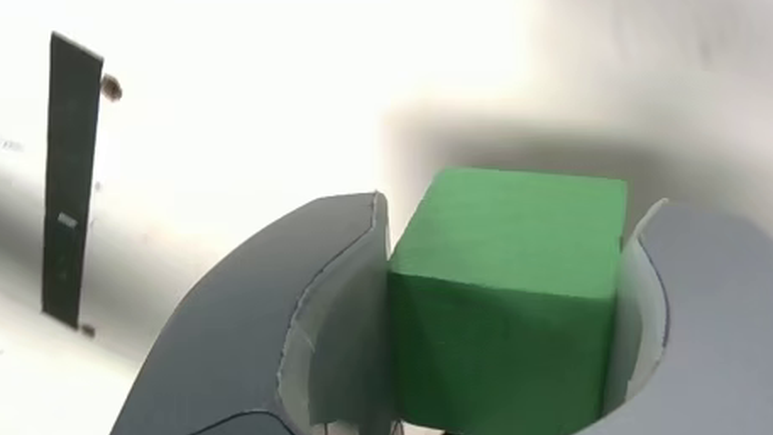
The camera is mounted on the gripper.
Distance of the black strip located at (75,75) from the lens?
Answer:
22.6 cm
